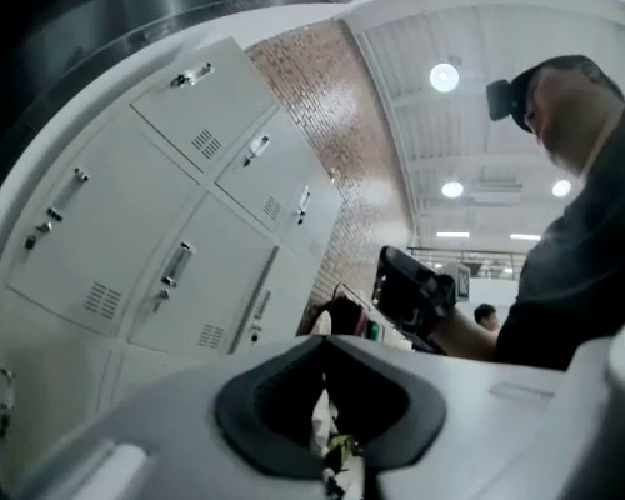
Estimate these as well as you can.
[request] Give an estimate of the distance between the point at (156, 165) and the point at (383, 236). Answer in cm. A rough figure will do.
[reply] It comes to 314 centimetres.
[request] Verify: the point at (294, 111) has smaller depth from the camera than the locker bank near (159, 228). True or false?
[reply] false
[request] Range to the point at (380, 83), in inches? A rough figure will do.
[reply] About 109 inches from the camera.
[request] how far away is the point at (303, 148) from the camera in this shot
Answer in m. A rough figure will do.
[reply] Roughly 0.71 metres from the viewpoint.
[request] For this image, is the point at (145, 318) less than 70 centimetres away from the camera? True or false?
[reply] true
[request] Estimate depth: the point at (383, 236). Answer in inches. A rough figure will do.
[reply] 121 inches or so.
